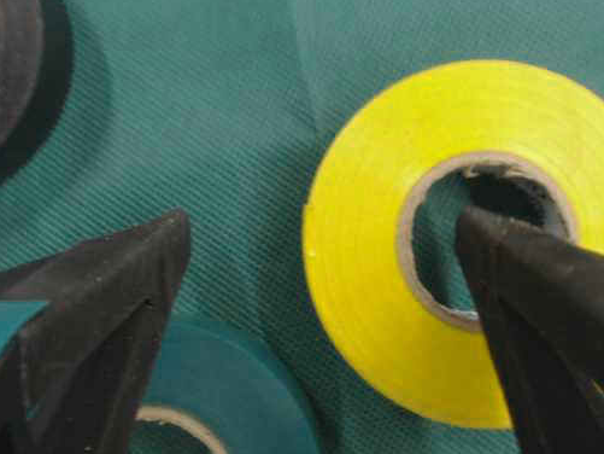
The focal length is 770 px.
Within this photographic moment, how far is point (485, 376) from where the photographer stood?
151mm

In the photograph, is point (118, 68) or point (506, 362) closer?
point (506, 362)

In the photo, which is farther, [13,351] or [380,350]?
[380,350]

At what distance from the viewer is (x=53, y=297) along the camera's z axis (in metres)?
0.110

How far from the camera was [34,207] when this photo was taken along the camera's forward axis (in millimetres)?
177

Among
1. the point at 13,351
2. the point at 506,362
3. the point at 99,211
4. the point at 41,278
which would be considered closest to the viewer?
the point at 13,351

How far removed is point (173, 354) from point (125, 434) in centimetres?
2.4

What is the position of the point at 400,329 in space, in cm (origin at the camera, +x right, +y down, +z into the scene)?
(1.9, 2.0, 15.2)

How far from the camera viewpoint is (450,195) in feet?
0.567

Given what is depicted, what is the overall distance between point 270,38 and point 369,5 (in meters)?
0.024

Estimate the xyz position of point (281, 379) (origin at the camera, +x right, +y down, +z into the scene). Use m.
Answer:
(-0.004, 0.031, 0.155)

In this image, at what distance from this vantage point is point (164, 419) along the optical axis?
0.156m

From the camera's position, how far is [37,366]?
0.101 meters

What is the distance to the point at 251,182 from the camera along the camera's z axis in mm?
175

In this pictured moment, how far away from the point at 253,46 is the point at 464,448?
0.335ft

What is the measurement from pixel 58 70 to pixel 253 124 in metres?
0.045

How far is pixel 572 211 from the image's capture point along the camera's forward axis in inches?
6.00

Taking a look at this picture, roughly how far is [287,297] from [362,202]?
3.3cm

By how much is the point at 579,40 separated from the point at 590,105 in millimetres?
28

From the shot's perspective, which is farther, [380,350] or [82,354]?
[380,350]

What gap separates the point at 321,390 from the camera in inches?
6.80

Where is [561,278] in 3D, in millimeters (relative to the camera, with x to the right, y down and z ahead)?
(38, 8, 114)

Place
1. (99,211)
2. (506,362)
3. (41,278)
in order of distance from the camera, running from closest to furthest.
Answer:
(41,278) → (506,362) → (99,211)
